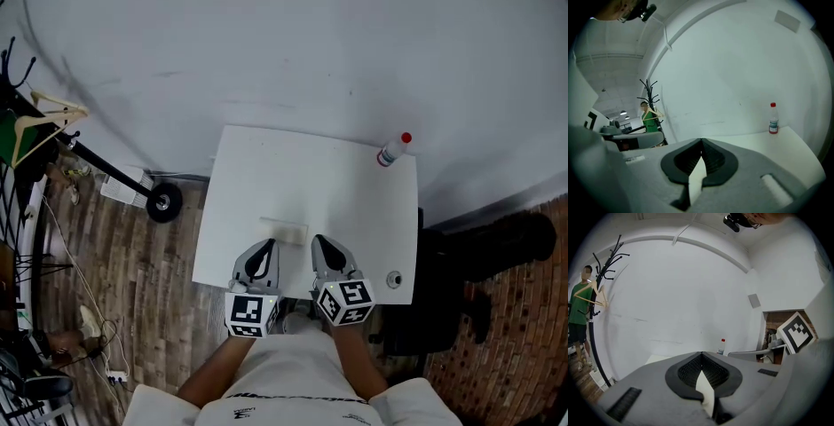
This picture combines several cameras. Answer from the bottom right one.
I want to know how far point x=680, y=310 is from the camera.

55.2 centimeters.

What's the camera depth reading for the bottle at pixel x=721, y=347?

56.6 centimeters.

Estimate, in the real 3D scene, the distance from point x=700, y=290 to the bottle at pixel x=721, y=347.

61.2 centimeters.

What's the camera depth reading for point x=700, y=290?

61.1 centimeters.

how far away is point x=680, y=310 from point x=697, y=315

16.8 centimeters.

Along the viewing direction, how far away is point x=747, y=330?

85.4 centimeters.

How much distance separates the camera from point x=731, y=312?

73.9 centimeters.

